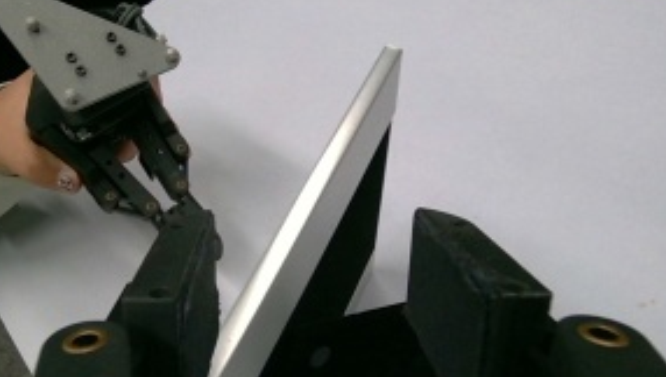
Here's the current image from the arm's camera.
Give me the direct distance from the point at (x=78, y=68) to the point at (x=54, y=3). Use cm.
2.9 cm.

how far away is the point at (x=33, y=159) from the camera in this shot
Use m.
0.275 m.

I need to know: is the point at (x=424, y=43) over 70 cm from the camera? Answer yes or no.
No.

